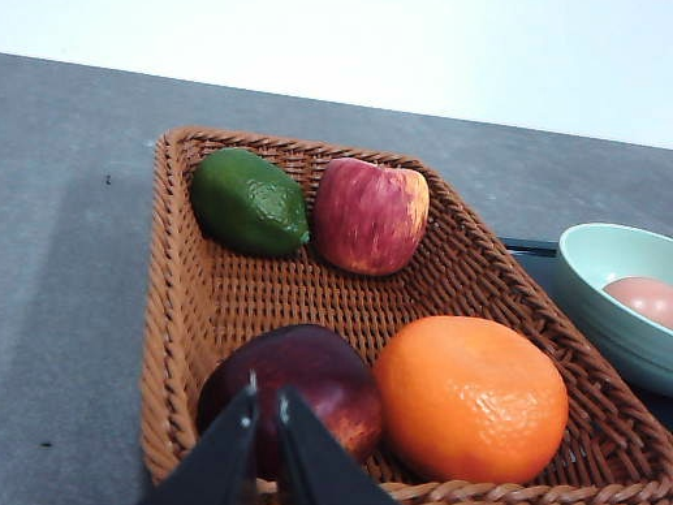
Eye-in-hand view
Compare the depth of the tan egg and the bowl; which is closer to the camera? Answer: Of the bowl and the tan egg, the one nearer the lens is the bowl.
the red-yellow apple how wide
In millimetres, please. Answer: The real-world width of the red-yellow apple is close to 69 mm.
